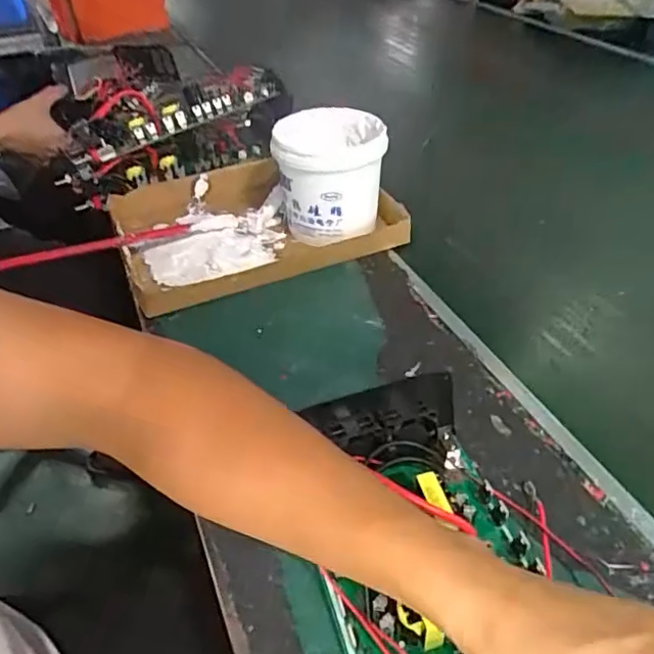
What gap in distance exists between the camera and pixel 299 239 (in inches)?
26.82

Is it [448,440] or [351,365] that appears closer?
[448,440]

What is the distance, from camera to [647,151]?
143.0 cm

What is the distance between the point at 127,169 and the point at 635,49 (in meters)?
1.050

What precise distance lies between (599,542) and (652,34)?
47.22 inches

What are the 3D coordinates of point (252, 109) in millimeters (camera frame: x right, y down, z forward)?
(-107, -315, 842)

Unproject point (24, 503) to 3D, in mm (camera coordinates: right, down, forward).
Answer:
(-667, 388, 1266)

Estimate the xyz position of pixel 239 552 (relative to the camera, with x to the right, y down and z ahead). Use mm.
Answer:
(-60, 154, 391)

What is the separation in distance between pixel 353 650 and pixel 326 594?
3.8 cm

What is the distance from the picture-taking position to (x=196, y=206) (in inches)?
29.49

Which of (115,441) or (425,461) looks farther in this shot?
(425,461)

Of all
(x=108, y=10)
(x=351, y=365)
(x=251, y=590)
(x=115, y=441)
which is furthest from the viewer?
(x=108, y=10)

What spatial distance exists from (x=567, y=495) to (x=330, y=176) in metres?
0.378

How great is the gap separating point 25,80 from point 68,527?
1.089 metres

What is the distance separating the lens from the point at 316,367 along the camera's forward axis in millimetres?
526

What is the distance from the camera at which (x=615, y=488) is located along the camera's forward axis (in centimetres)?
41.2

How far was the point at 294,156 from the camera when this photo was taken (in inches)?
23.69

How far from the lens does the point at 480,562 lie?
26.6cm

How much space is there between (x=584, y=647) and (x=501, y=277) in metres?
1.890

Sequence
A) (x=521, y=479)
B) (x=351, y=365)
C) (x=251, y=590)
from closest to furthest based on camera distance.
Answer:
1. (x=251, y=590)
2. (x=521, y=479)
3. (x=351, y=365)

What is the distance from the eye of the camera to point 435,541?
274 mm

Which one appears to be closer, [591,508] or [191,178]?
[591,508]

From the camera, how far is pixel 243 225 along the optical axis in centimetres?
70.0
